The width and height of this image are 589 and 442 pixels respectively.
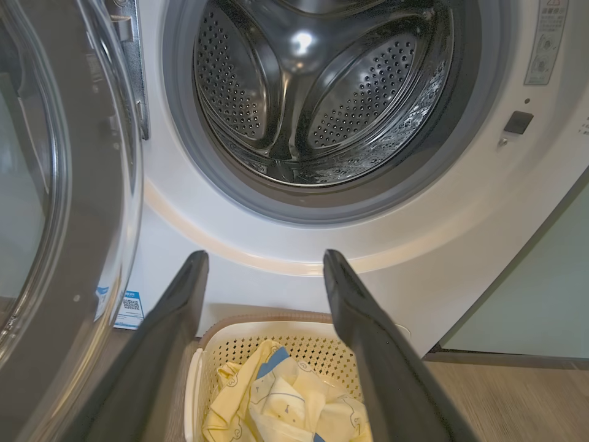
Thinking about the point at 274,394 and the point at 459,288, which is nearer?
the point at 274,394

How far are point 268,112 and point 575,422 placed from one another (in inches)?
32.87

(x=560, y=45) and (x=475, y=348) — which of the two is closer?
(x=560, y=45)

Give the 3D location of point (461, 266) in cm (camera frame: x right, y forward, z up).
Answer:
(22.2, 42.2, -6.1)

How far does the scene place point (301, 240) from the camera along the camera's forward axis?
0.41 meters

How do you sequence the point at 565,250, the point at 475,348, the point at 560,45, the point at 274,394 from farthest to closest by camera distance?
1. the point at 475,348
2. the point at 565,250
3. the point at 274,394
4. the point at 560,45

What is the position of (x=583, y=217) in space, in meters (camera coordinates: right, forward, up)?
(0.344, 0.375, 0.004)

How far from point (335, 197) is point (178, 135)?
203mm

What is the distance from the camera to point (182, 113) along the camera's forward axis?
29.4 centimetres

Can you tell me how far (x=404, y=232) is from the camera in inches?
15.76

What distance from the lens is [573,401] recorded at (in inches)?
24.20

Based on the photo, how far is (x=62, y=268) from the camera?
20.7 centimetres

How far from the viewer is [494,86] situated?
0.29 m

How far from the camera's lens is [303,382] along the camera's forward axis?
1.287ft

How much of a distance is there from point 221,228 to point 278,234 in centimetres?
7.6

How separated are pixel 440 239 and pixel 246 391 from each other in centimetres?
33.7

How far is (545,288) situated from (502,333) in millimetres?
117

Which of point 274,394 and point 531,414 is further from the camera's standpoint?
point 531,414

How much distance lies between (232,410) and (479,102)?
1.530 feet

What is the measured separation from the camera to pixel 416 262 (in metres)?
0.41

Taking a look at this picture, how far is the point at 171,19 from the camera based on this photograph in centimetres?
24.4

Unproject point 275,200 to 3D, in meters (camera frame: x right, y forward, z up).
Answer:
(-0.024, 0.372, 0.025)

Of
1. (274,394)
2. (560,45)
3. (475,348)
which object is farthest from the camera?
(475,348)
